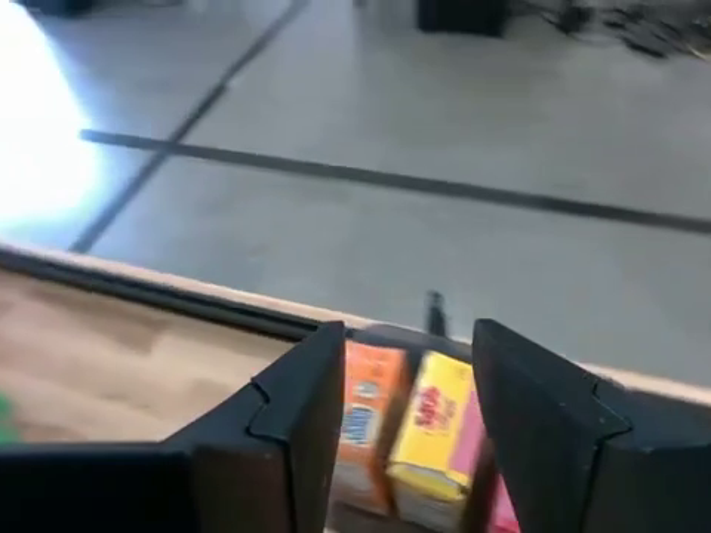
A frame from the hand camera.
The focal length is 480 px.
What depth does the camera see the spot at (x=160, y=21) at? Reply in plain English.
The spot at (x=160, y=21) is at a depth of 10.2 feet.

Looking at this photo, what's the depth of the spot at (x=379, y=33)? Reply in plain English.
In camera coordinates, the spot at (x=379, y=33) has a depth of 9.2 feet.

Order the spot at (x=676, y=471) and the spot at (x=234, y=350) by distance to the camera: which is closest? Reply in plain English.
Between the spot at (x=234, y=350) and the spot at (x=676, y=471), the nearer to the camera turns out to be the spot at (x=676, y=471).

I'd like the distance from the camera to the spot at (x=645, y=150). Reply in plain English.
The distance from the camera to the spot at (x=645, y=150) is 6.5 feet.

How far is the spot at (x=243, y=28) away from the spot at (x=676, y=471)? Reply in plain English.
Straight-line distance, the spot at (x=243, y=28) to the spot at (x=676, y=471): 11.0 feet.

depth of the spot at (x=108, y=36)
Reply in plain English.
The depth of the spot at (x=108, y=36) is 9.9 feet.

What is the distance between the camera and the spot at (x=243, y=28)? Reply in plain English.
Looking through the camera, the spot at (x=243, y=28) is about 9.7 feet away.

